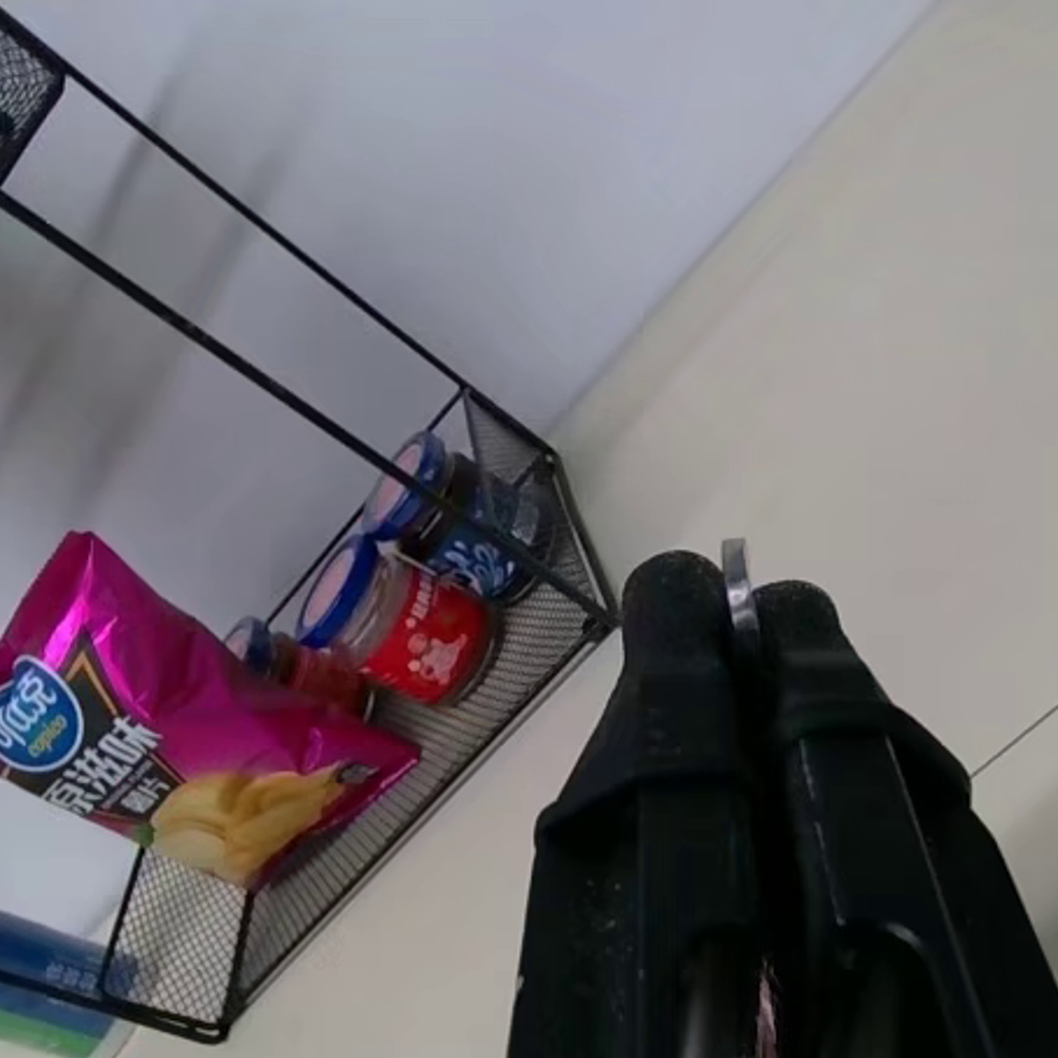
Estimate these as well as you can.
width (the jar at (x=418, y=635)) - 58 mm.
physical length of the jar at (x=418, y=635) - 96 mm.
